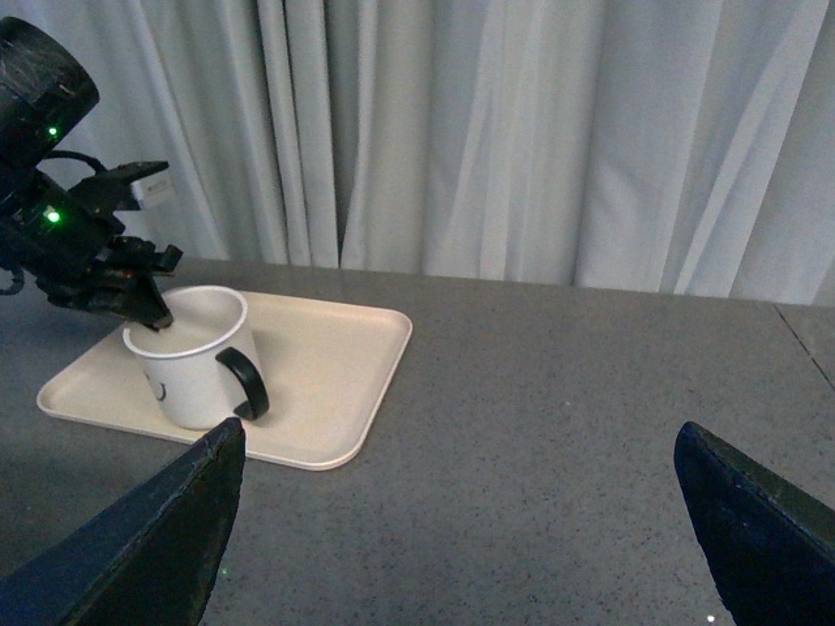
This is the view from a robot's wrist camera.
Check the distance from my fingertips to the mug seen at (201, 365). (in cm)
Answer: 33.8
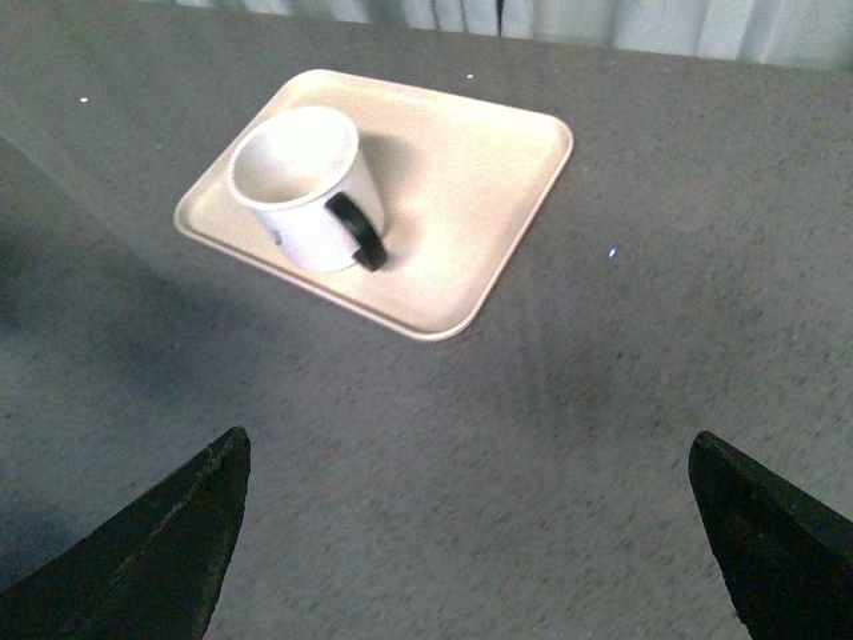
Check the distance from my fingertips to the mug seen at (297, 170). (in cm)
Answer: 34.7
